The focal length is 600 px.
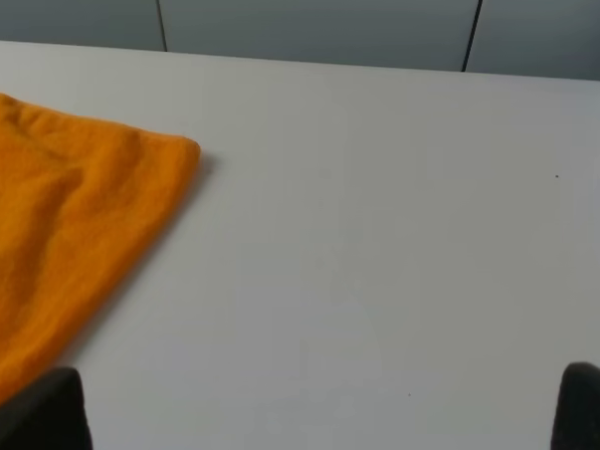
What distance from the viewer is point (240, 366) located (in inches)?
14.96

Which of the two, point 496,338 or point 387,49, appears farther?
point 387,49

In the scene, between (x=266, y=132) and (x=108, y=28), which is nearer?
(x=266, y=132)

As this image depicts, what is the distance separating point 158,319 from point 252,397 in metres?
0.08

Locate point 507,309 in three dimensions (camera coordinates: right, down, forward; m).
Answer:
(0.143, 0.058, 0.419)

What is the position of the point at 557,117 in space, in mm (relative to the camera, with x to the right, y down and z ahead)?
(244, -101, 580)

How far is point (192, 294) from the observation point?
0.41m

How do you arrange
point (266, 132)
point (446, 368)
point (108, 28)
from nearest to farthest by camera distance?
point (446, 368) → point (266, 132) → point (108, 28)

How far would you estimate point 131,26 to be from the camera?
0.73 meters

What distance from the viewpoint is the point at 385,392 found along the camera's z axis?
0.37 metres

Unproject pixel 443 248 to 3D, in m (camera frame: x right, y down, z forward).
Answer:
(0.108, 0.018, 0.457)

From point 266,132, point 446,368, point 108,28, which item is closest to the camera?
point 446,368

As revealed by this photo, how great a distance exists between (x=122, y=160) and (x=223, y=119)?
101mm

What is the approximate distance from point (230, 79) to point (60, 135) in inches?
6.67

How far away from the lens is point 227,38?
735mm

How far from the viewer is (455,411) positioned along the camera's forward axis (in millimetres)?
362

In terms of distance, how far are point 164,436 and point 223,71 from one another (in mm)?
373

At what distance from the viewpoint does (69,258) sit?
43.8cm

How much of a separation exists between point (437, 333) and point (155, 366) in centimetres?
18.3

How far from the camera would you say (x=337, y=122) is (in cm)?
55.3

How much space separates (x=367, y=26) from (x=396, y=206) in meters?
0.31

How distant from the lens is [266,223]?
0.46 metres

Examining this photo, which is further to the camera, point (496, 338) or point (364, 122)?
point (364, 122)
